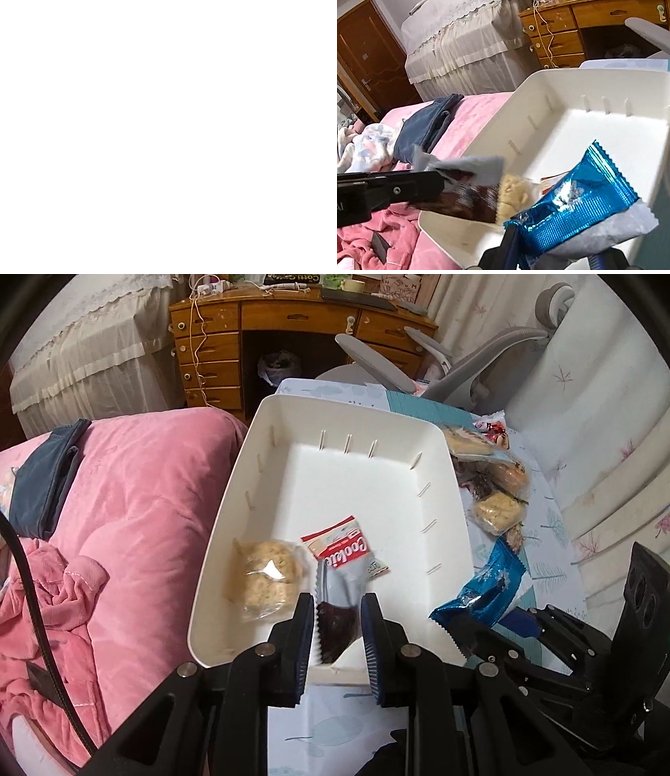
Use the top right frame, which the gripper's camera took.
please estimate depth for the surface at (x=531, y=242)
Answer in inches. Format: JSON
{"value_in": 3.8}
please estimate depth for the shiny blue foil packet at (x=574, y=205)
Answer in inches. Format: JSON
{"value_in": 3.5}
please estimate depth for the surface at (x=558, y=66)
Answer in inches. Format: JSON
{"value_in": 53.4}
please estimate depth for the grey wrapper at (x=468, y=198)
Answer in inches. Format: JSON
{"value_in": 5.8}
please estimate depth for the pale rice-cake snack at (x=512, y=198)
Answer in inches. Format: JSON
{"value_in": 11.5}
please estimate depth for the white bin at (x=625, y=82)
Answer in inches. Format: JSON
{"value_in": 11.2}
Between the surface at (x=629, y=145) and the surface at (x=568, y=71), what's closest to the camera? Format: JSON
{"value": "surface at (x=629, y=145)"}
